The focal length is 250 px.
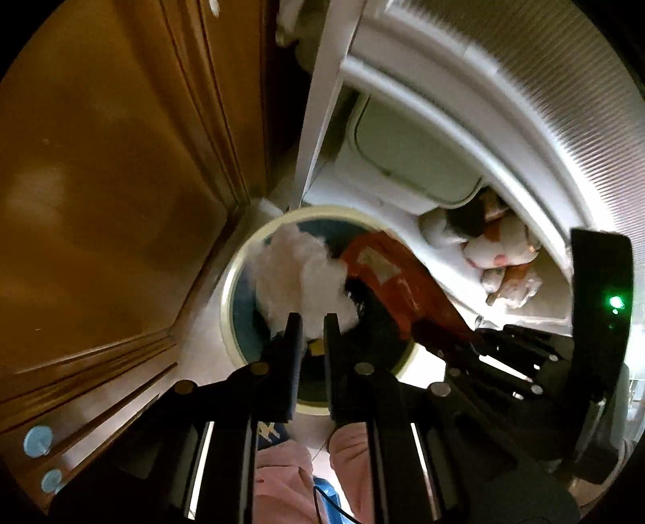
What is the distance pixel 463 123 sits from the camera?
0.419 ft

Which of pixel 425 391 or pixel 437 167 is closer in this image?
pixel 425 391

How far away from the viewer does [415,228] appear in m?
0.451

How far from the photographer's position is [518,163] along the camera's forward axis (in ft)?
0.415

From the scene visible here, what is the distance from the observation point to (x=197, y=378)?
447 millimetres

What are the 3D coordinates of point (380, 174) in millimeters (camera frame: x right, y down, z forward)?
(69, -104, 282)

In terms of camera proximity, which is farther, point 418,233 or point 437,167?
point 418,233

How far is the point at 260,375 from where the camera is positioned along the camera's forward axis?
73 mm

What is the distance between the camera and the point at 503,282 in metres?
0.418

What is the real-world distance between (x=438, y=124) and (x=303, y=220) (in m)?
0.208

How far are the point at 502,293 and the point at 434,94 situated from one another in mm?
460

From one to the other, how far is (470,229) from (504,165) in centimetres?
24.4

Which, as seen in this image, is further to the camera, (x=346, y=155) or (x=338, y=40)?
(x=346, y=155)

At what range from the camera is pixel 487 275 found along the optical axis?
1.453ft

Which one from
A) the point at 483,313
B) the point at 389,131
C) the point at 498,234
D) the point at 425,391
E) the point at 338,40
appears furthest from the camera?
the point at 483,313

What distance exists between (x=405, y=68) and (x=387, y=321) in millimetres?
324

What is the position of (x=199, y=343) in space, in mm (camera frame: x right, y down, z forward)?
(-254, 169, 457)

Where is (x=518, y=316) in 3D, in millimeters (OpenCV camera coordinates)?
(401, 114, 389)

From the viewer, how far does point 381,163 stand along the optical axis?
265 mm

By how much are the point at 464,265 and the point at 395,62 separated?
1.493ft

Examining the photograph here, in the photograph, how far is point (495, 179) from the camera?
14.2cm

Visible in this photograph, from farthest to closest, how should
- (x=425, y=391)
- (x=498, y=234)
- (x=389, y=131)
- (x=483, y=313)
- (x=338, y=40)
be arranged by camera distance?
(x=483, y=313) > (x=498, y=234) > (x=389, y=131) > (x=338, y=40) > (x=425, y=391)
